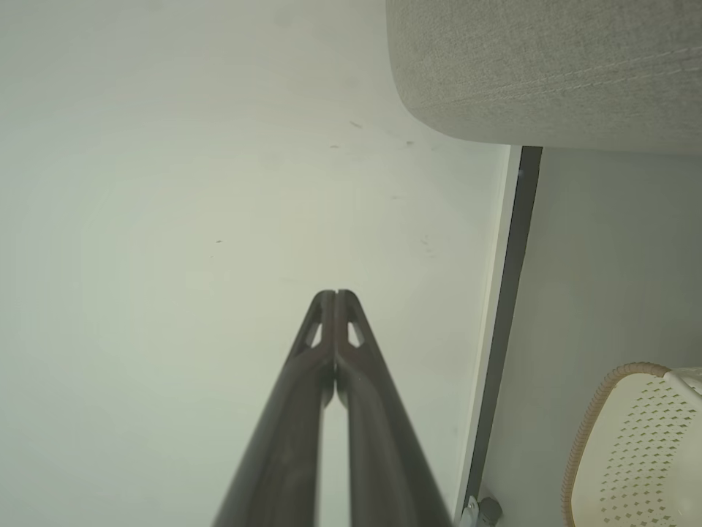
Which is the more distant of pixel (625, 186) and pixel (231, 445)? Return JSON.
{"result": "pixel (231, 445)"}
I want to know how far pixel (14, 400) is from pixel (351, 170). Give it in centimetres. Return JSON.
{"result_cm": 79.3}
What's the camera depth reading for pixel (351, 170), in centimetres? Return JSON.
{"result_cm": 60.9}
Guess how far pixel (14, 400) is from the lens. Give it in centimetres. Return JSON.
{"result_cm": 65.9}
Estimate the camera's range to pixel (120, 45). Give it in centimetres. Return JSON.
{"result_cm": 50.8}
